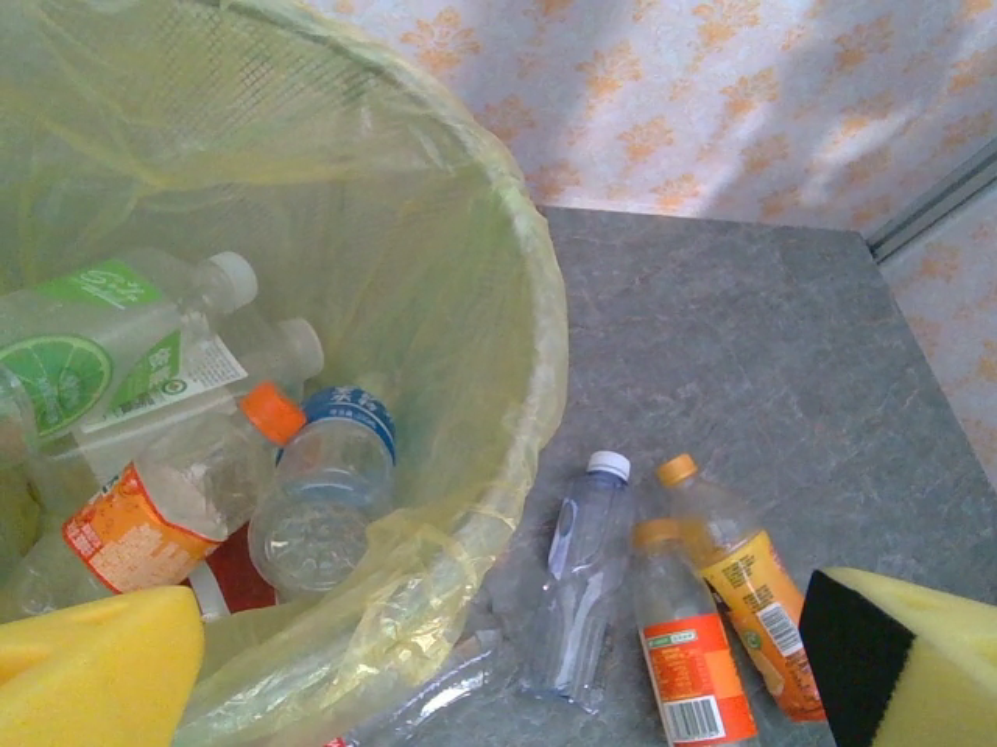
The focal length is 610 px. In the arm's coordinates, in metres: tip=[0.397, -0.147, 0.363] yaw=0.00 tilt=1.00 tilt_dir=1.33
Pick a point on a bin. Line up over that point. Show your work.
Bin: at (528, 298)
Going straight down, the gripper lands at: (404, 644)
Offset right in the picture ≈ 0.035 m
Offset up in the picture ≈ 0.111 m
Picture right, in the arm's axes = (cos(yaw), sin(yaw)) = (cos(0.00), sin(0.00)) = (1.000, 0.000)
Picture up, in the arm's axes = (-sin(yaw), cos(yaw)) = (0.000, 1.000)
Move = offset right * picture right + offset up * picture up = 0.035 * (1.000, 0.000) + 0.111 * (0.000, 1.000) = (0.035, 0.111) m
New position = tip + move = (0.397, -0.147) + (0.035, 0.111) = (0.432, -0.036) m
Distance to move = sqrt(0.035^2 + 0.111^2) = 0.116 m
Lined up before moving (within 0.02 m)? 0.116 >= 0.02, so no
